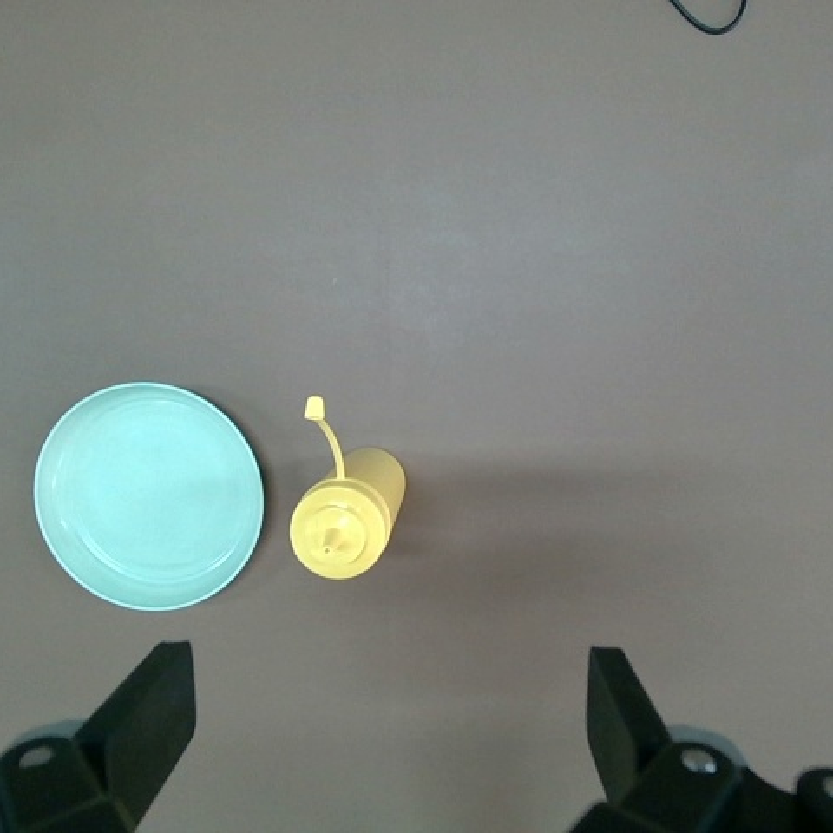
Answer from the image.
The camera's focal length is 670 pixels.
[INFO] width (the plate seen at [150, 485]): 7.7 in.
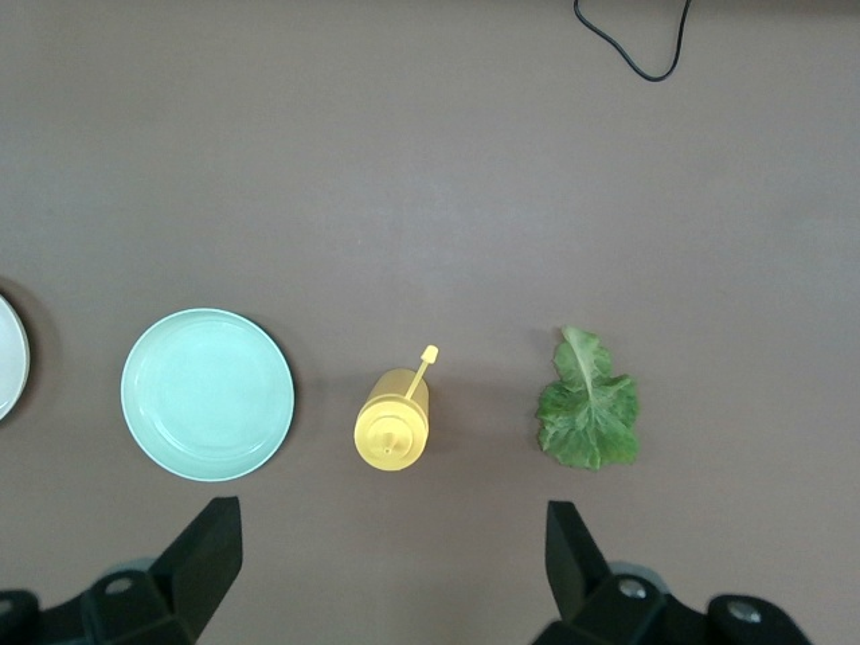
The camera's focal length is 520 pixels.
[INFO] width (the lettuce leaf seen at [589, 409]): 4.1 in.
